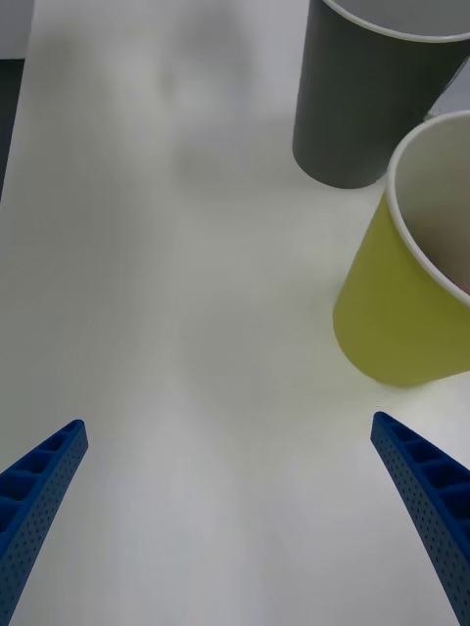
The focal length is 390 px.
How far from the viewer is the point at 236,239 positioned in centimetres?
54.4

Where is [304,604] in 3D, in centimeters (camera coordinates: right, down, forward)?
(7.0, 27.7, 36.3)

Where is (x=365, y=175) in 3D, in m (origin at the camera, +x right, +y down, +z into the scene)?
(0.200, -0.209, 0.568)

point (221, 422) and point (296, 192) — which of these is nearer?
point (221, 422)

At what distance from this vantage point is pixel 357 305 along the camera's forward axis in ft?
1.302

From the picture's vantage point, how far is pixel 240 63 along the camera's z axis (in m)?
0.719

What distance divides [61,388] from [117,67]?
0.589 m

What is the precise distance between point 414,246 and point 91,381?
0.358 metres

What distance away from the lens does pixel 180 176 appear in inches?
23.05

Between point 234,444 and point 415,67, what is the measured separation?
442 mm

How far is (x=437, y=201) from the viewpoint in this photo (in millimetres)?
401

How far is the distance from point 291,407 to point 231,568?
0.571 ft

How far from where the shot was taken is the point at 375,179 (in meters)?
0.592

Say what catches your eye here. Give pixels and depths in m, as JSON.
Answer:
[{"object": "green bin", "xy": [411, 283], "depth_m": 0.283}, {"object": "gray bin", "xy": [372, 87], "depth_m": 0.422}]

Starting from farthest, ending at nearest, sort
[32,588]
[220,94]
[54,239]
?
[220,94], [54,239], [32,588]

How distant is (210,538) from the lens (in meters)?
0.382

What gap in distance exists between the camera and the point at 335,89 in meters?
0.452

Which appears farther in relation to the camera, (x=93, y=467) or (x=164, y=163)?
(x=164, y=163)
